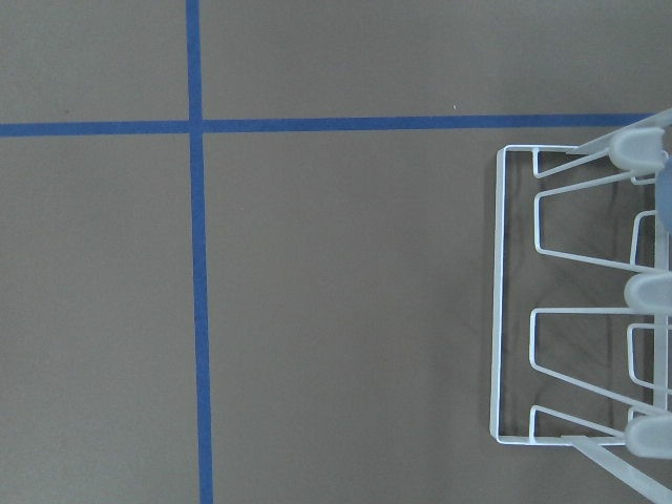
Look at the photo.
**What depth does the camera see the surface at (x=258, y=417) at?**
38.1 cm.

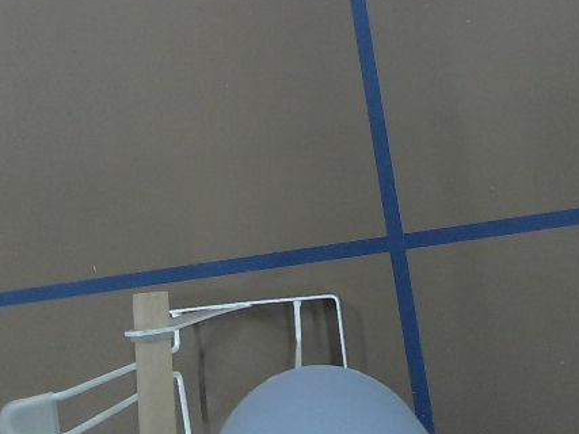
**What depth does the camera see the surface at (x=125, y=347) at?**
40.4 cm.

